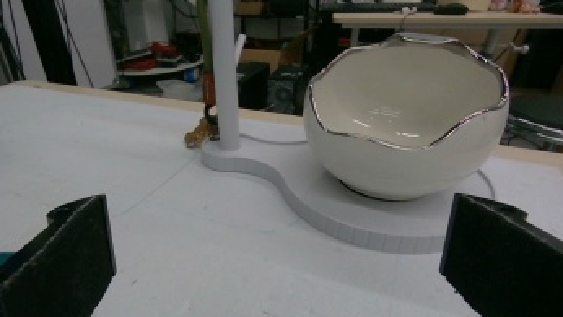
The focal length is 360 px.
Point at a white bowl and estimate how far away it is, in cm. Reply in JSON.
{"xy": [405, 104], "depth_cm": 30.5}
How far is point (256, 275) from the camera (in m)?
0.225
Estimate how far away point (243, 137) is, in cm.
36.9
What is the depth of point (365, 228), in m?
0.241
